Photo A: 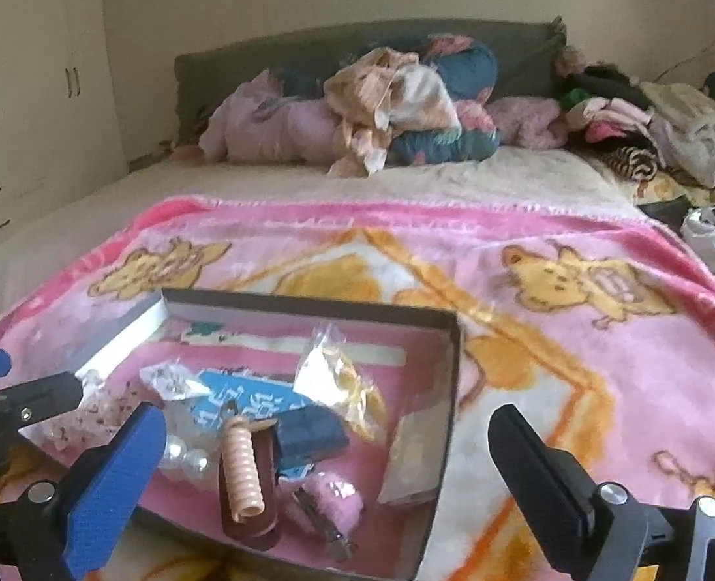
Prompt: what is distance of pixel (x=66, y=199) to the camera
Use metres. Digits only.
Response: 2.078

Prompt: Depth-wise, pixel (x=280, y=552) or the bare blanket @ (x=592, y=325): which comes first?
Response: pixel (x=280, y=552)

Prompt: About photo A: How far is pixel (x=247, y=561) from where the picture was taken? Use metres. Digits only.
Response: 0.155

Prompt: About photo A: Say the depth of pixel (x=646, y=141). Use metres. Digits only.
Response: 1.135

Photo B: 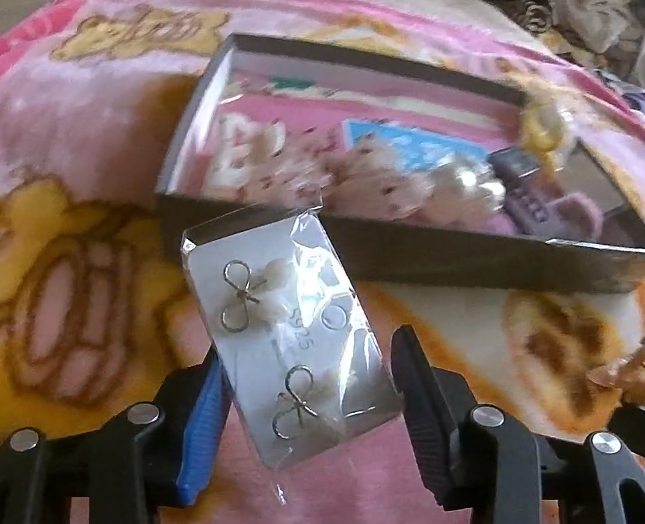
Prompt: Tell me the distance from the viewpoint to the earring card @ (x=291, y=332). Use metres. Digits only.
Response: 0.104

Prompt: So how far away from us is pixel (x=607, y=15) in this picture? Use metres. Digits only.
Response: 1.174

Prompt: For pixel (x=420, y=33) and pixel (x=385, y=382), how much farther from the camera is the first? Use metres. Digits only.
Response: 0.434

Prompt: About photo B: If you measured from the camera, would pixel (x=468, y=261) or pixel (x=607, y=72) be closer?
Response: pixel (x=468, y=261)

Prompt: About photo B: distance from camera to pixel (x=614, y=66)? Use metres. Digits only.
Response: 1.321

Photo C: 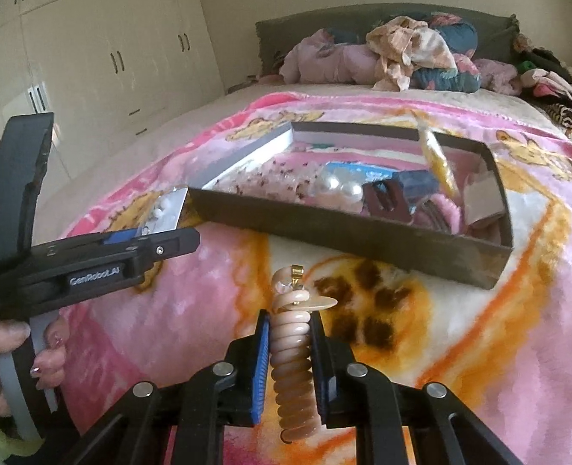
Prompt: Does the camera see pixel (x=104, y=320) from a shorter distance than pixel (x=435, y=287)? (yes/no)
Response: No.

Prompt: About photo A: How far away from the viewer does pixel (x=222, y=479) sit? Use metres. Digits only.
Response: 0.197

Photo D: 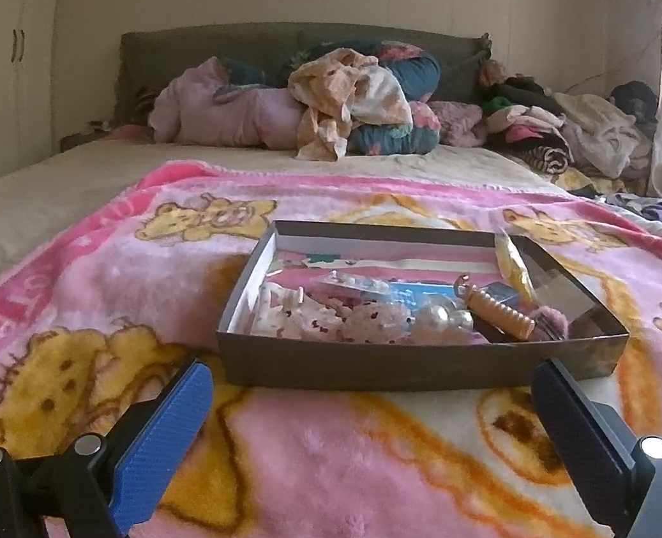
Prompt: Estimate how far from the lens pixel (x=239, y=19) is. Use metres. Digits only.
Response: 1.964

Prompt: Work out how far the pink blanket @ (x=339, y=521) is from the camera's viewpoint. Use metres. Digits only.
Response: 0.161

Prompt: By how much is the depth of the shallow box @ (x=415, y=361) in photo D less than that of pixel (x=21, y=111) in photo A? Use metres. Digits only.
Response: 1.363

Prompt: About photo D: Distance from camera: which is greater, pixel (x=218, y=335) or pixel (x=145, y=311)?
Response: pixel (x=145, y=311)

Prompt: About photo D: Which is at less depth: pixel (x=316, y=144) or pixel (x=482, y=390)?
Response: pixel (x=482, y=390)

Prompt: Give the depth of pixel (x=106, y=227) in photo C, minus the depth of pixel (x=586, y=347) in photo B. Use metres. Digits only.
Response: 0.153

